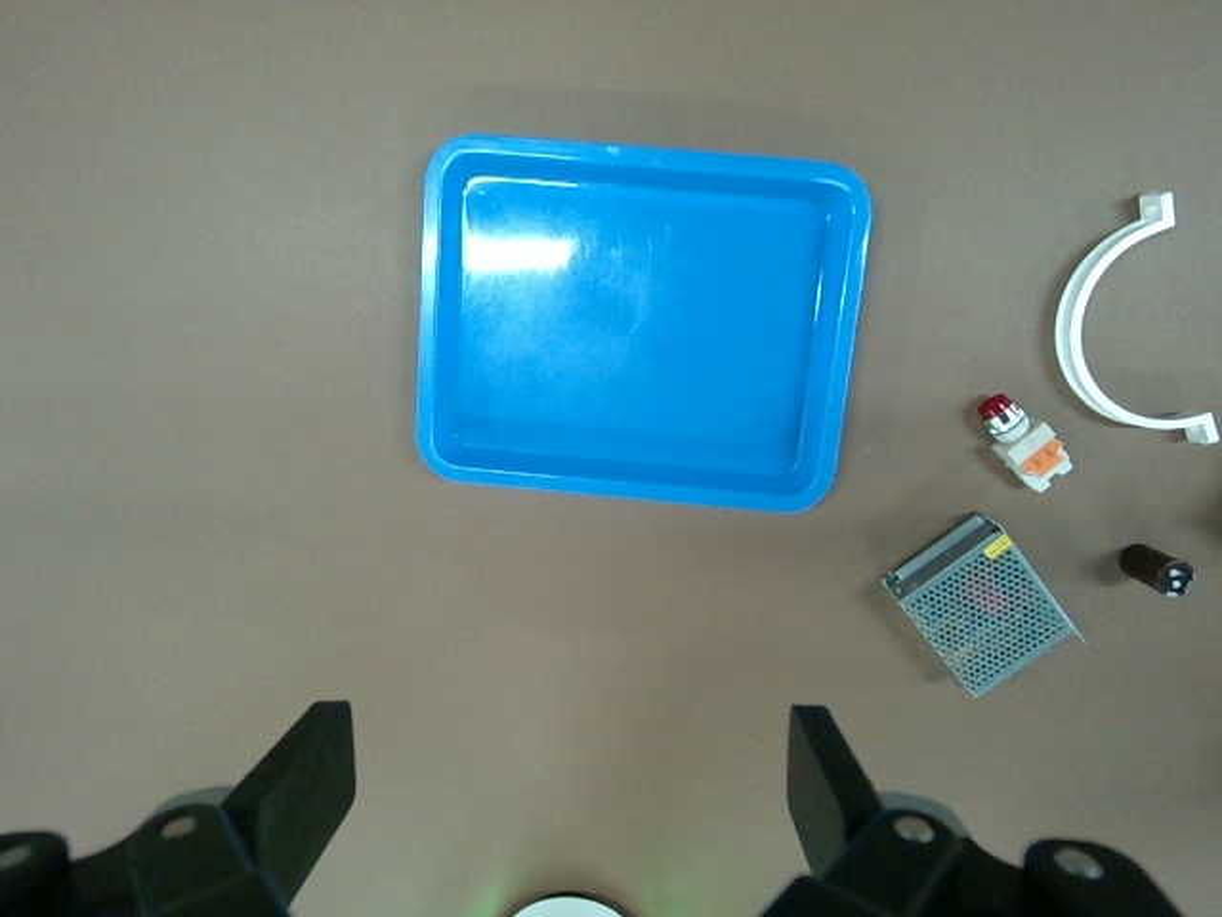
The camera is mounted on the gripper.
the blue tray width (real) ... 330 mm
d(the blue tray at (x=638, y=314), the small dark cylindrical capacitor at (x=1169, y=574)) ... 458 mm
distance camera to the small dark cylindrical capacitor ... 566 mm
